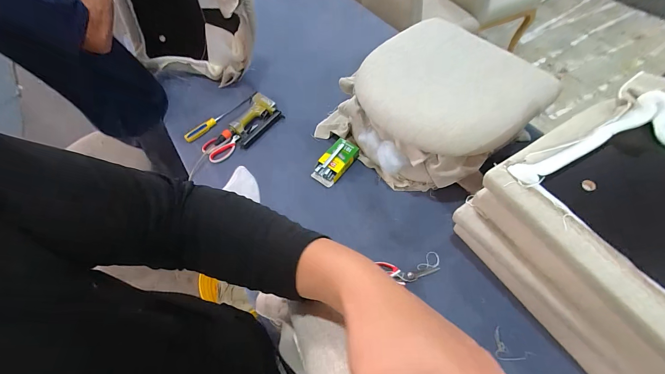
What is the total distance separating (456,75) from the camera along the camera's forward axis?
2.372 ft

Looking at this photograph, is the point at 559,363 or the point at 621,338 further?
the point at 559,363

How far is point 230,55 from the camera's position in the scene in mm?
1027

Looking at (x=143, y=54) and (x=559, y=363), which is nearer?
(x=559, y=363)

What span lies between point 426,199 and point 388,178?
0.12 metres

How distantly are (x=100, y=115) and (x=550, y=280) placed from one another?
128.4cm

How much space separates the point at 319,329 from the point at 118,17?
1298 millimetres

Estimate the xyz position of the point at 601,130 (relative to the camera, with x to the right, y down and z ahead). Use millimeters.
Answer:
(506, -106, 530)

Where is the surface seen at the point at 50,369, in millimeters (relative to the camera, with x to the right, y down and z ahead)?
(-249, 161, 249)

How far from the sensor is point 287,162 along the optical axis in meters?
0.91

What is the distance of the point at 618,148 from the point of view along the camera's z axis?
52.1 cm

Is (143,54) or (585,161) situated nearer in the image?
(585,161)

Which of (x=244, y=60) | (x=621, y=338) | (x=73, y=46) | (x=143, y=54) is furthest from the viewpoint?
(x=143, y=54)

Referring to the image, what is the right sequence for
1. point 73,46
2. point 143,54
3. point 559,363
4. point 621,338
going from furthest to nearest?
point 143,54, point 73,46, point 559,363, point 621,338

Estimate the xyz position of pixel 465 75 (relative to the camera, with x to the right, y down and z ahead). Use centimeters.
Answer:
(33.9, -28.5, 72.2)

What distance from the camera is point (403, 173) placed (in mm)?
800

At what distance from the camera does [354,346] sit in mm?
171

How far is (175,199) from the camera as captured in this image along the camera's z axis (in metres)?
0.31

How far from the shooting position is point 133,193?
27.2 cm

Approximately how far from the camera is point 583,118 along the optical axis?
568 millimetres

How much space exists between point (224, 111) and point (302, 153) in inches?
13.42

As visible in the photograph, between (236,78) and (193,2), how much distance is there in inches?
10.38

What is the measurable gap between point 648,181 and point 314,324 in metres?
0.63
